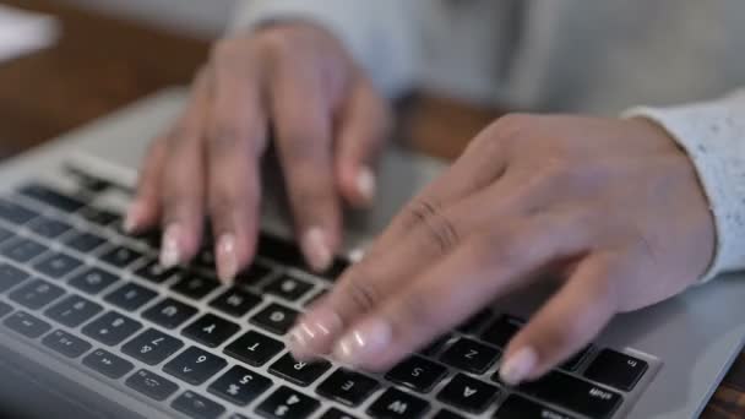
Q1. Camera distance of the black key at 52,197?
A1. roughly 0.645 m

